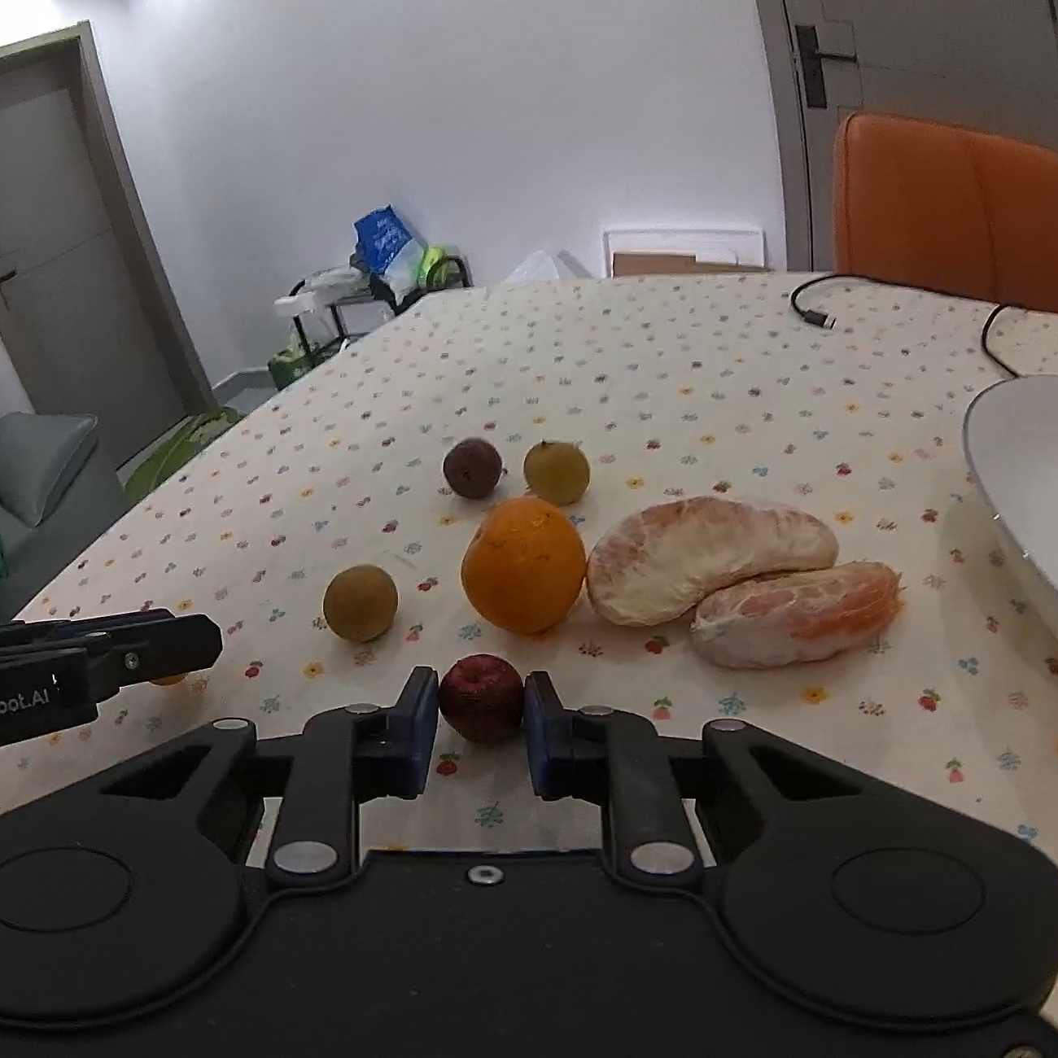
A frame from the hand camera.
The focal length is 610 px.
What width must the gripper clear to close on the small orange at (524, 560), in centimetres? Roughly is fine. 4 cm
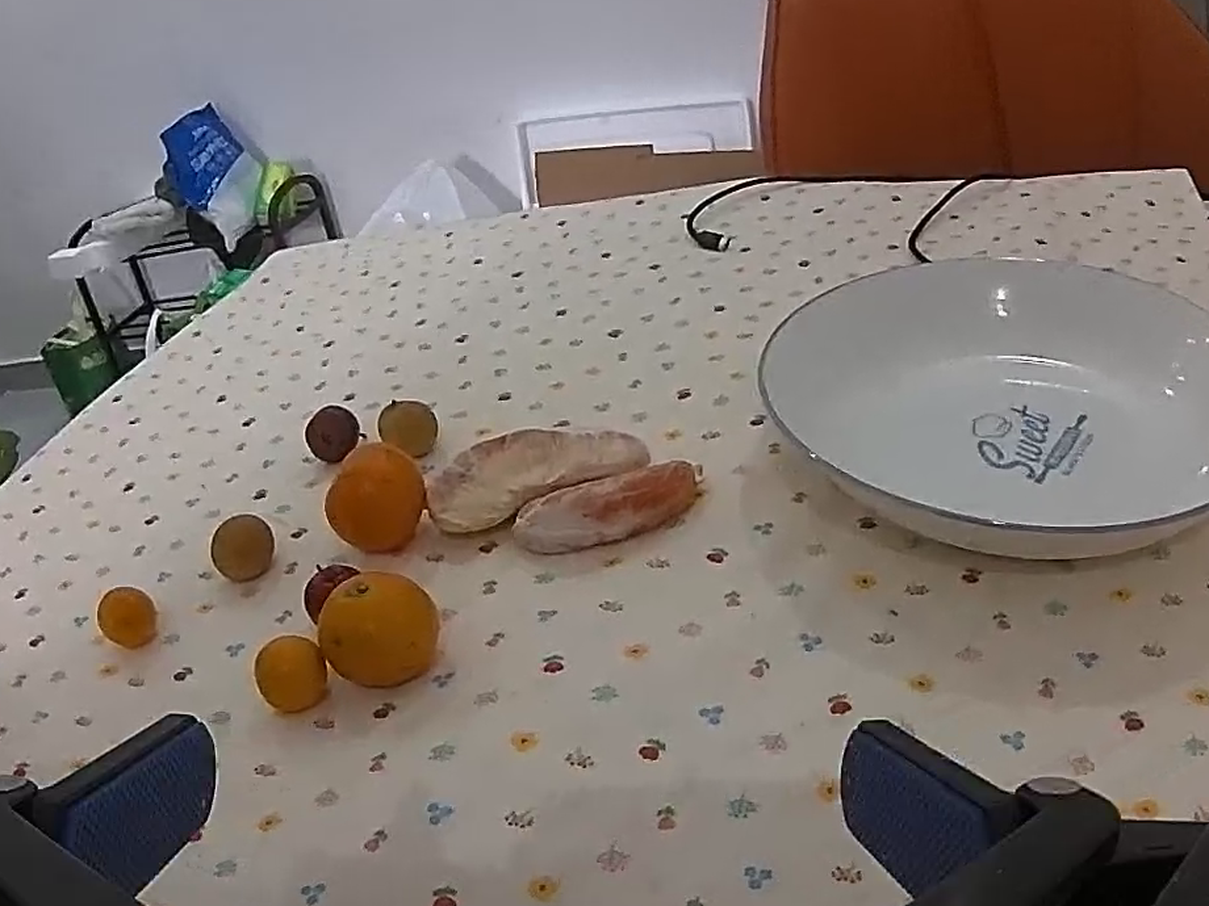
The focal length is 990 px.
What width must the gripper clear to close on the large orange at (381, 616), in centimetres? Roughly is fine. 4 cm
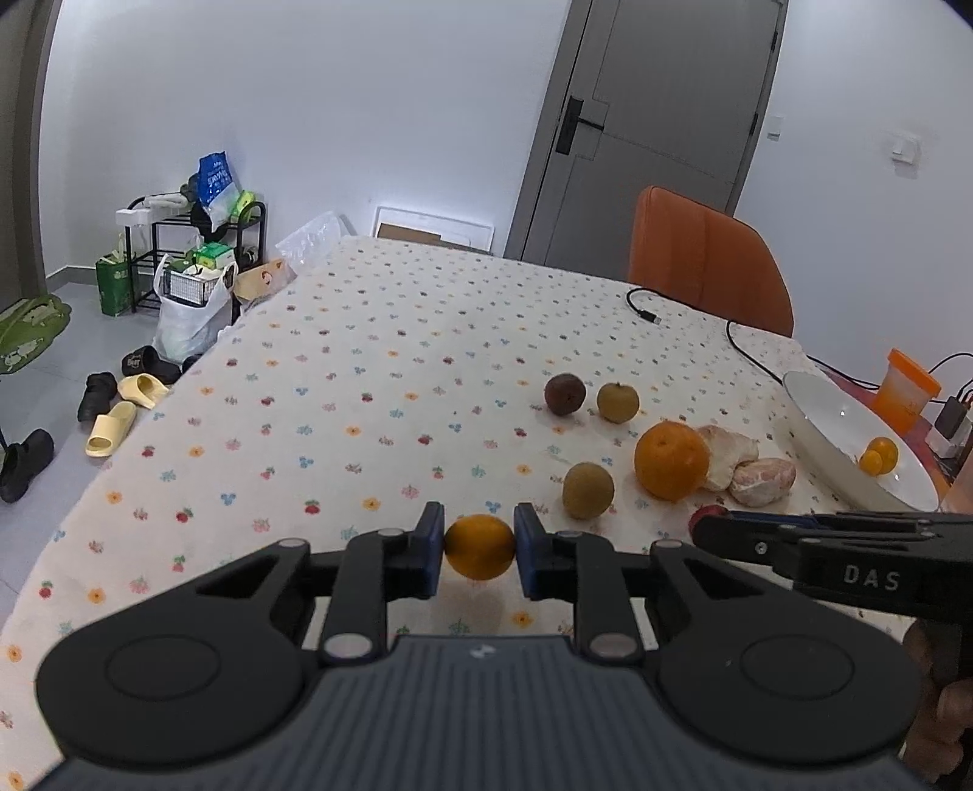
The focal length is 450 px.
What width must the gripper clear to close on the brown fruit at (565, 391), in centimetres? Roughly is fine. 3 cm
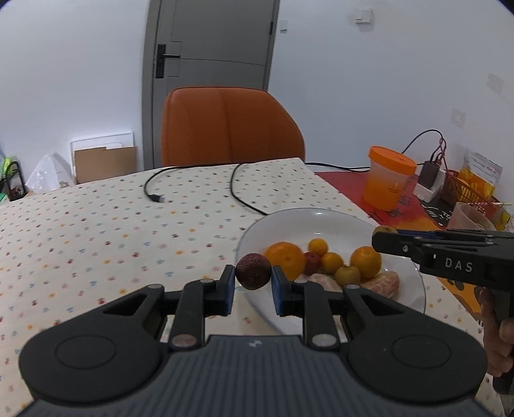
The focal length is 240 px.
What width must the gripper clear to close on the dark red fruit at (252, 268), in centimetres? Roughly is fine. 2 cm
